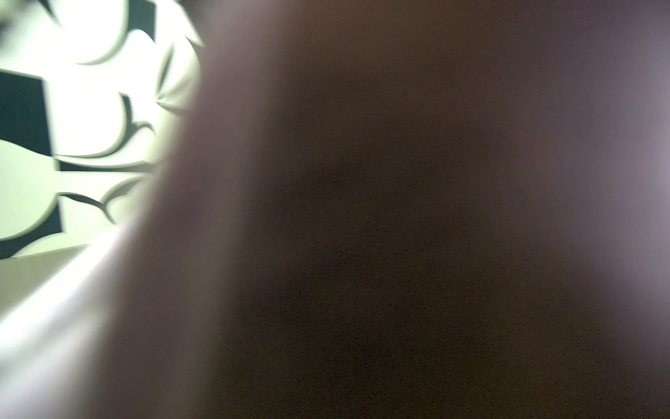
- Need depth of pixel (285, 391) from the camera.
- It's 4.7 centimeters away.
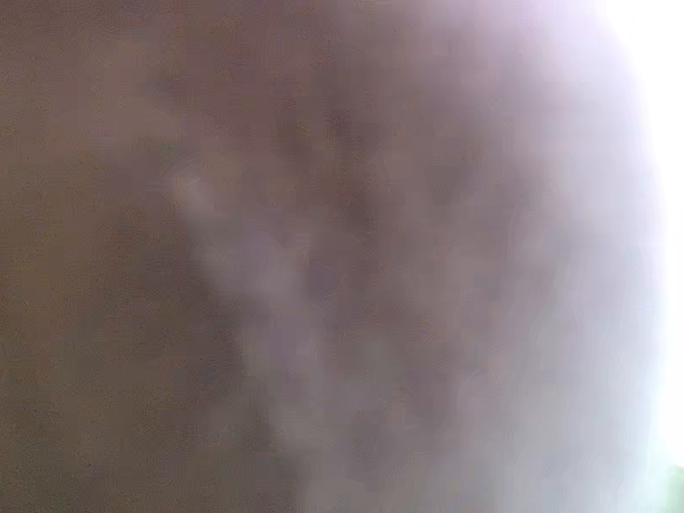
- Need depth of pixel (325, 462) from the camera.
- It's 2.9 centimeters away.
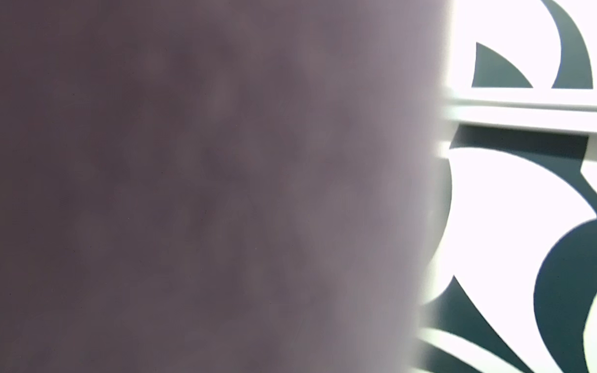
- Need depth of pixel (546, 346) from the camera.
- It's 34.9 centimeters away.
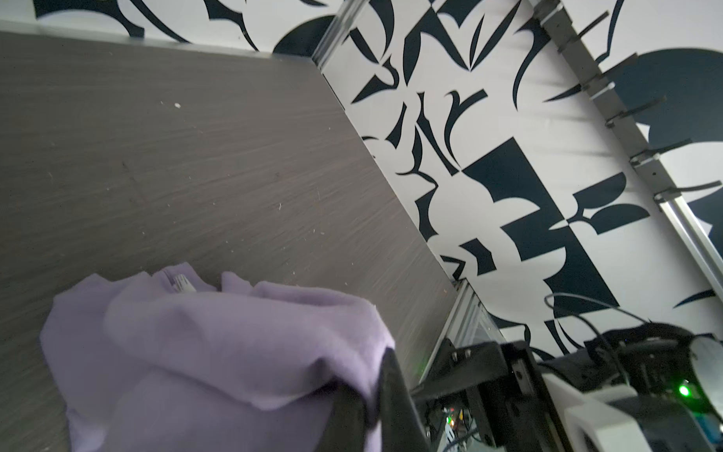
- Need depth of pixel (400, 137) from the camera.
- It's 71.1 centimeters away.
